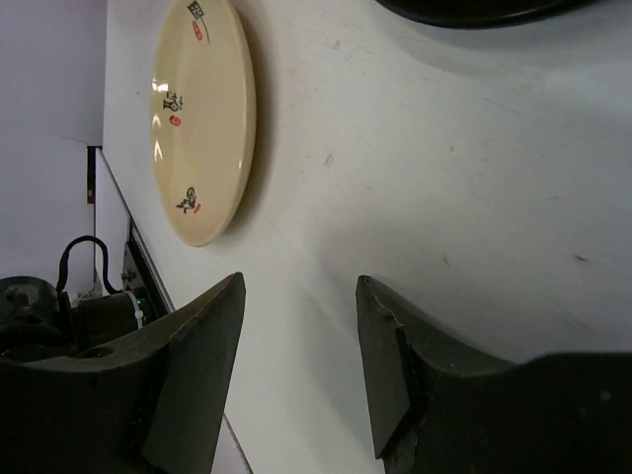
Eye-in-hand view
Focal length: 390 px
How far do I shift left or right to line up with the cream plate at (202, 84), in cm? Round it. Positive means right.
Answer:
-7
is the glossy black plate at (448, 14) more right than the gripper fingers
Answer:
Yes
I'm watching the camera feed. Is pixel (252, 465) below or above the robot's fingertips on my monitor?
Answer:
Below
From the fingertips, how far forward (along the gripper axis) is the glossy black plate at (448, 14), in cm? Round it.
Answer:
2
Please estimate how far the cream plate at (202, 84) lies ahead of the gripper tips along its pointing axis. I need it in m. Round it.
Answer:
0.15
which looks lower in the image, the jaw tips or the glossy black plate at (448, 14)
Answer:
The jaw tips
